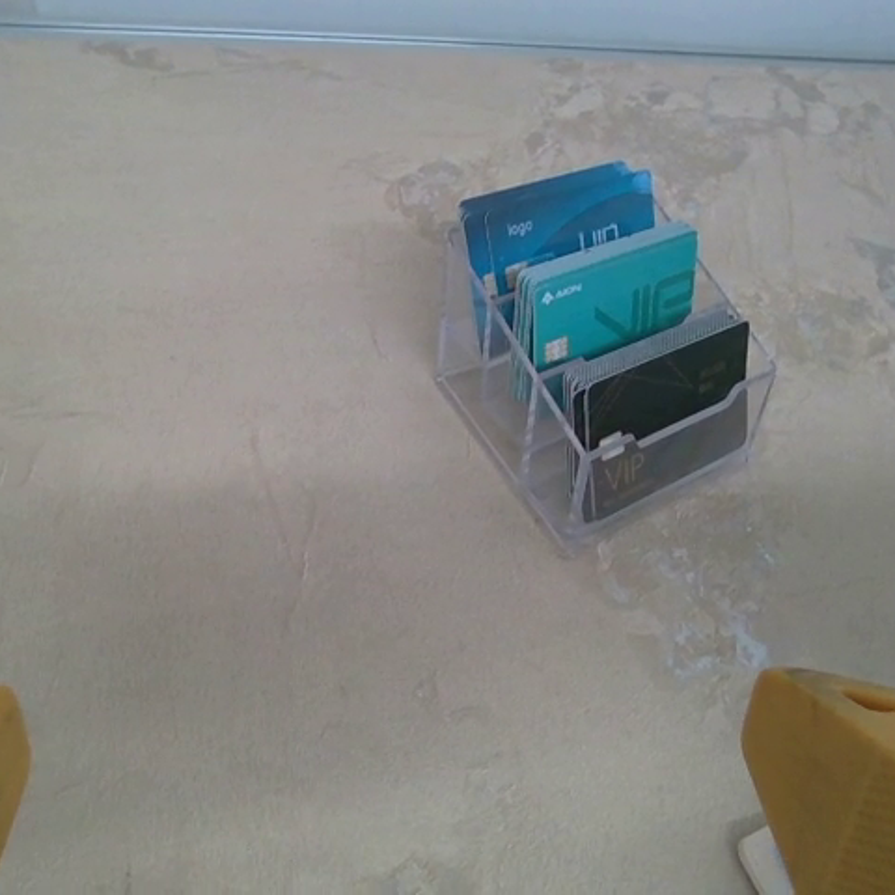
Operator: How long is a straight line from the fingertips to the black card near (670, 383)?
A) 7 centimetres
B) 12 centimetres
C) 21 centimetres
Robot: C) 21 centimetres
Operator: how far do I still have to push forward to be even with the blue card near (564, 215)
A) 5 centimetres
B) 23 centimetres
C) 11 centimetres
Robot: B) 23 centimetres
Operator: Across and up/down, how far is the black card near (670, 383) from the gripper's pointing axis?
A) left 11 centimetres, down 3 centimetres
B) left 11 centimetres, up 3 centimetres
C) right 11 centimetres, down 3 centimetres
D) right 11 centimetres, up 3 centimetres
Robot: C) right 11 centimetres, down 3 centimetres
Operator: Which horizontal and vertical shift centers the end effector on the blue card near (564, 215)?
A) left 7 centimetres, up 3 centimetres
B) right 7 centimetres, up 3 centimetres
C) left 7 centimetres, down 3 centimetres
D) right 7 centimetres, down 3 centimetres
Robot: B) right 7 centimetres, up 3 centimetres
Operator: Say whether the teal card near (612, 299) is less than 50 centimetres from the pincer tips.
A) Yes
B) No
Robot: A) Yes
